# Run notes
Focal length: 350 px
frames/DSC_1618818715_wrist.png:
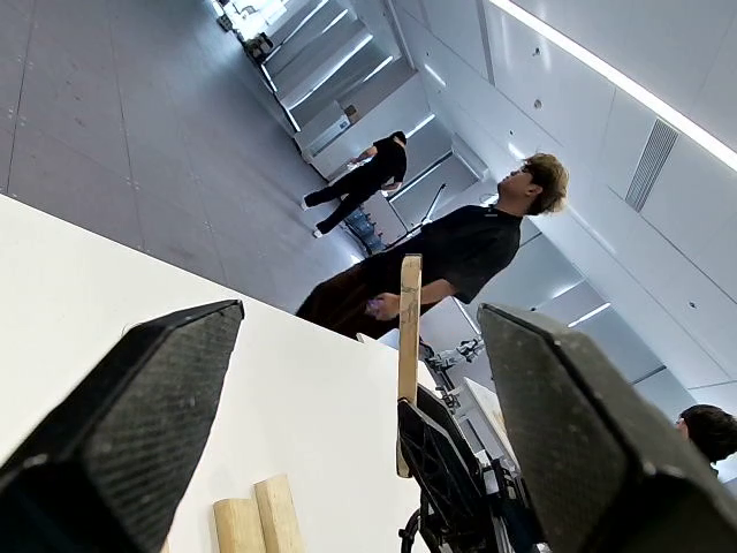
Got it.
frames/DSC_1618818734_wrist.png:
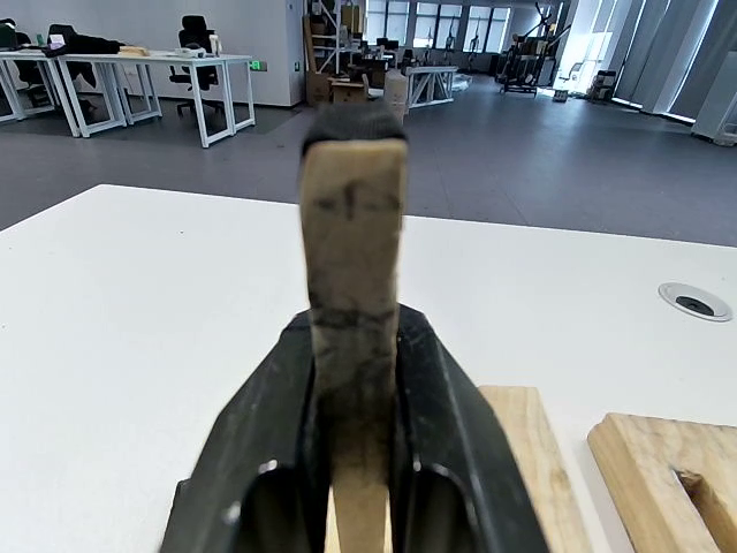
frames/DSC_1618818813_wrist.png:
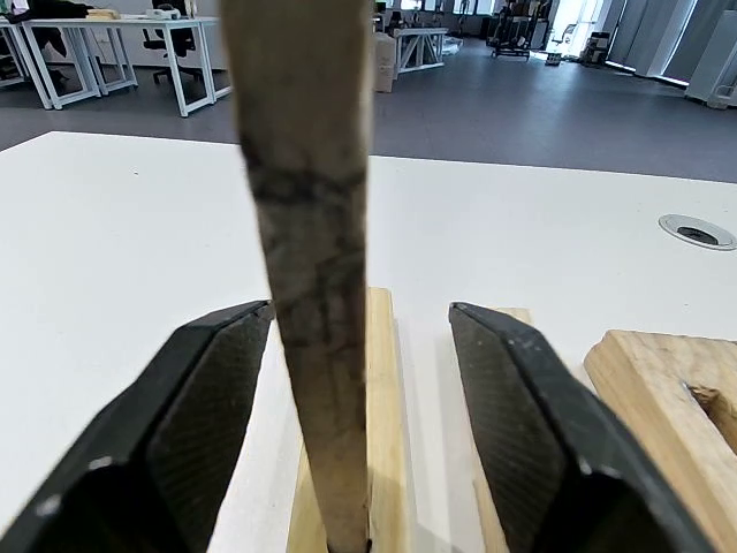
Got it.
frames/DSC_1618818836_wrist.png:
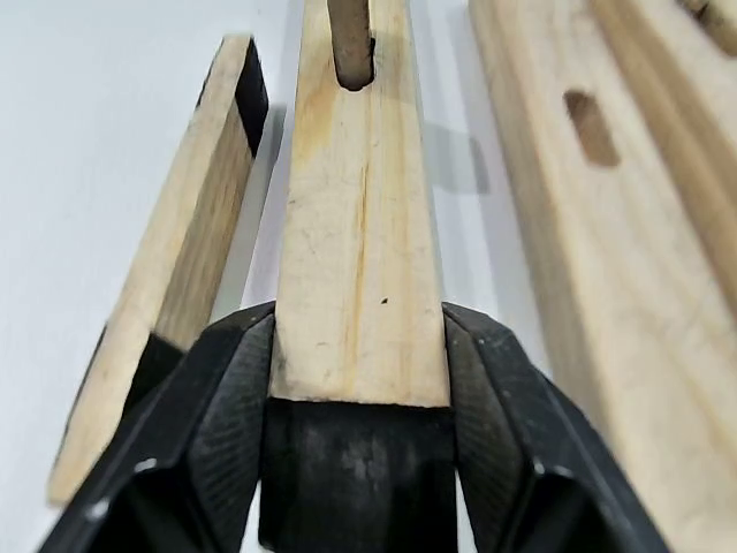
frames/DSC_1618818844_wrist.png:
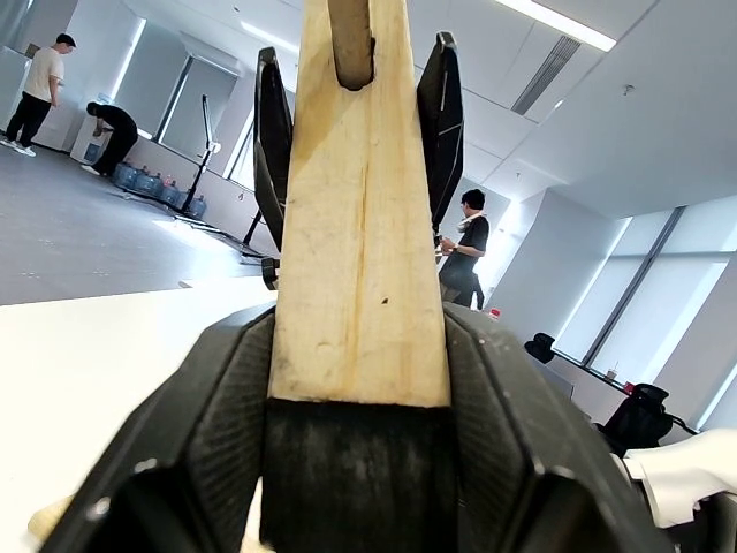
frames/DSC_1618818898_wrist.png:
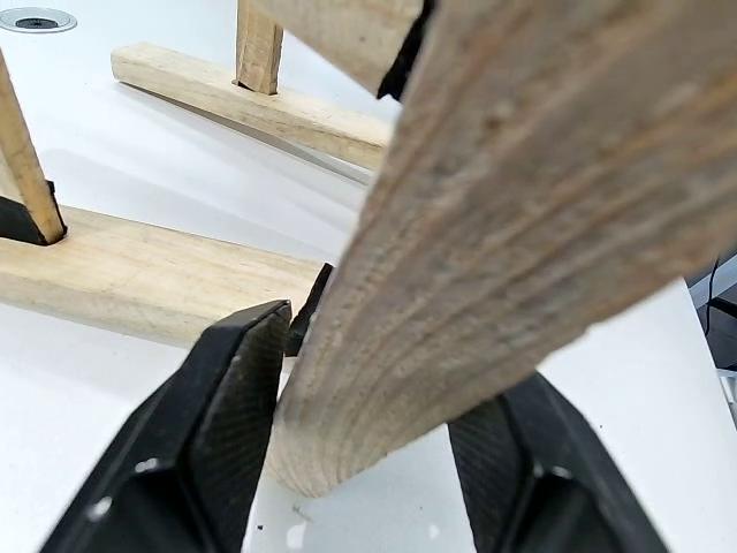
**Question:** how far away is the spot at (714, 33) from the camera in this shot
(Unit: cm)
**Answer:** 6.3

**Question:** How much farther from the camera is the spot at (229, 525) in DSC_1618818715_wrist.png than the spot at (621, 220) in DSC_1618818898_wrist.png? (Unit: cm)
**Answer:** 23.6

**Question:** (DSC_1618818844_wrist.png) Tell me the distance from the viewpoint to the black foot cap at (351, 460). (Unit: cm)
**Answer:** 6.9

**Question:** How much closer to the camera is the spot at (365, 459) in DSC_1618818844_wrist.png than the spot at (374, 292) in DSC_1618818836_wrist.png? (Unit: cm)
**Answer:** 2.4

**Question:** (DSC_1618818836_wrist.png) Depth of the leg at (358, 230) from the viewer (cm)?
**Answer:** 10.0

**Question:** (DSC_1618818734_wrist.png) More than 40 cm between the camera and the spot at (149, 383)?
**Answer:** no

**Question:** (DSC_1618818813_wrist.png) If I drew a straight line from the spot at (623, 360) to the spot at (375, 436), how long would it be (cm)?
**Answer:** 11.3

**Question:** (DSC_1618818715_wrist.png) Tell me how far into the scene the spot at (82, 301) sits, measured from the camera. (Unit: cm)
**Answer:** 34.0

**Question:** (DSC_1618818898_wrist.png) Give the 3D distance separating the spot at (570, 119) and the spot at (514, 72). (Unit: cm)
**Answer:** 1.6

